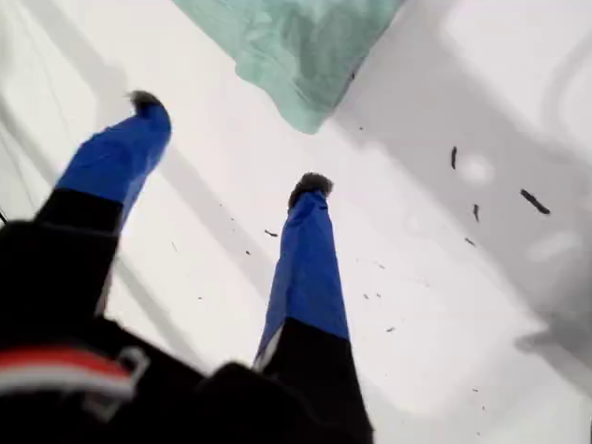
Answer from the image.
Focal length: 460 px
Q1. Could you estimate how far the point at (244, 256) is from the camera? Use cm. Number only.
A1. 32.9

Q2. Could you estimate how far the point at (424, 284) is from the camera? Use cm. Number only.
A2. 25.7

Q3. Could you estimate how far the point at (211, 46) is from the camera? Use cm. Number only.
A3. 26.6

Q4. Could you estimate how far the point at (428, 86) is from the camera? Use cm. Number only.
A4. 21.1

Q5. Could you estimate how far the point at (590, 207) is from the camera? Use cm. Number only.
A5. 20.0

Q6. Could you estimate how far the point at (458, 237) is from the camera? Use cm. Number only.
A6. 23.5

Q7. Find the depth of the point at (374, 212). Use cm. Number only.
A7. 25.3

